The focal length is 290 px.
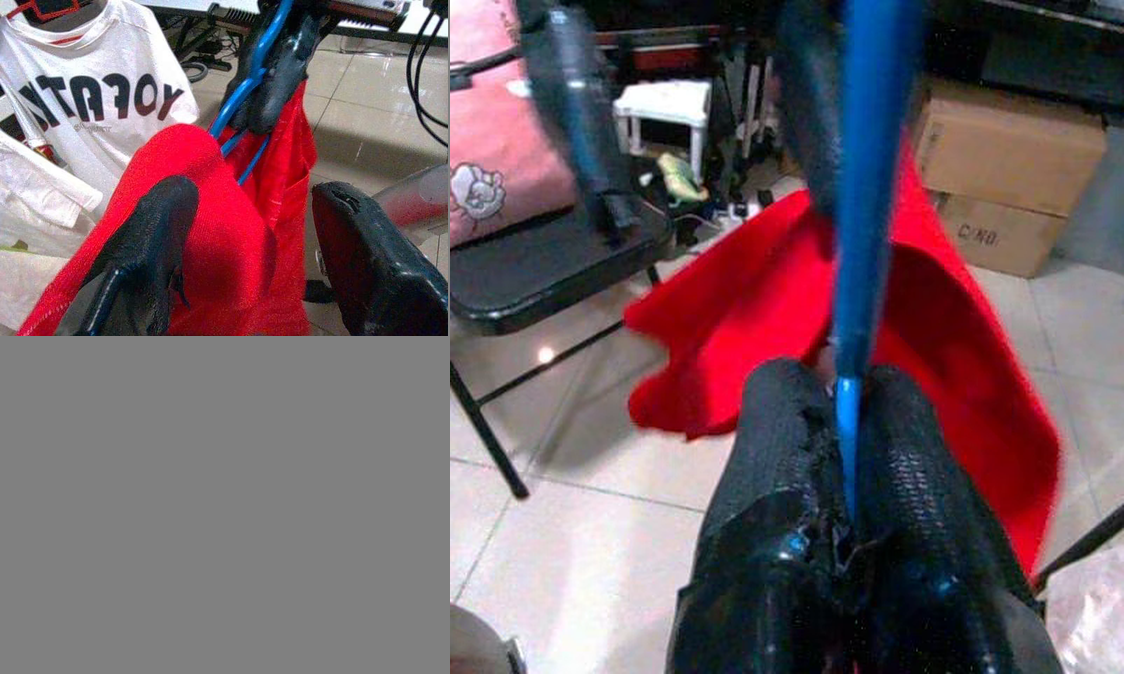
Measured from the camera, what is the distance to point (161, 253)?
0.068 m

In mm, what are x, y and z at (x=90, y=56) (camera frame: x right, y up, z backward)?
(-293, 241, -611)

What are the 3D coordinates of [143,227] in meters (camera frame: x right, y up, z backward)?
(-0.020, -0.014, -0.068)

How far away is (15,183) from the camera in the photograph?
1.432ft

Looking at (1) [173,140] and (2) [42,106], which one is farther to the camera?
(2) [42,106]

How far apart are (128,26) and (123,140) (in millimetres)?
281

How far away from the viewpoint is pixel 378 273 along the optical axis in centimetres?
6.1

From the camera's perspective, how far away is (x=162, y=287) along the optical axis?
0.069m

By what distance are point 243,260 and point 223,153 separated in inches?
2.10

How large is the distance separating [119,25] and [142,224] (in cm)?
63.7

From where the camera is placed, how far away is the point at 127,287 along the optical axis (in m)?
0.058

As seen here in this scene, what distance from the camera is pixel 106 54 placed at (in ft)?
2.024

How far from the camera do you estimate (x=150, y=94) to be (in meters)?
0.703

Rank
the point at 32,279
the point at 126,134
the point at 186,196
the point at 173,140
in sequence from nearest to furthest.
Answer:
the point at 186,196 → the point at 173,140 → the point at 32,279 → the point at 126,134

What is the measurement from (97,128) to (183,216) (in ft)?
2.297

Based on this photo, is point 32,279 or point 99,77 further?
point 99,77

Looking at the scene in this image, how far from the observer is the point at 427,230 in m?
0.414

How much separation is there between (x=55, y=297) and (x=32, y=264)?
1.470ft

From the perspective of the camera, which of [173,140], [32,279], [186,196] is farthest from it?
[32,279]

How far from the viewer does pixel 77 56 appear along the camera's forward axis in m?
0.601

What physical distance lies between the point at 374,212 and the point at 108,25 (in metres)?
0.652

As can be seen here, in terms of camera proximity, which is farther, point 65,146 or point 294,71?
point 65,146

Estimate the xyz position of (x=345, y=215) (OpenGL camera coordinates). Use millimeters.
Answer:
(31, -12, -74)
